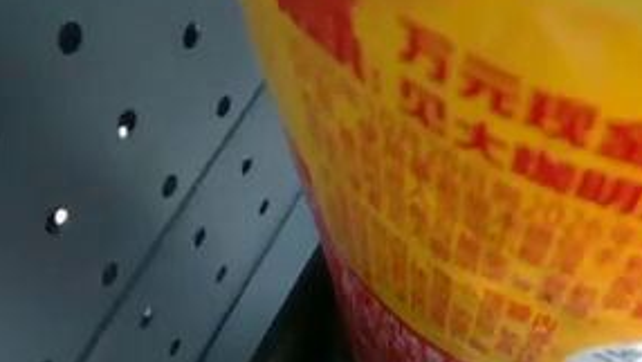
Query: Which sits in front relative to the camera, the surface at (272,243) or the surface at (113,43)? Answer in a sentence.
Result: Out of the surface at (272,243) and the surface at (113,43), closest to the camera is the surface at (113,43).
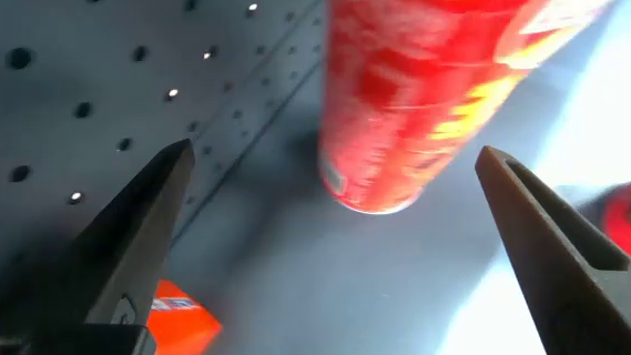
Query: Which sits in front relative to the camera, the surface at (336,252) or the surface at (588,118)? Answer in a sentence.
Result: Out of the surface at (336,252) and the surface at (588,118), closest to the camera is the surface at (336,252).
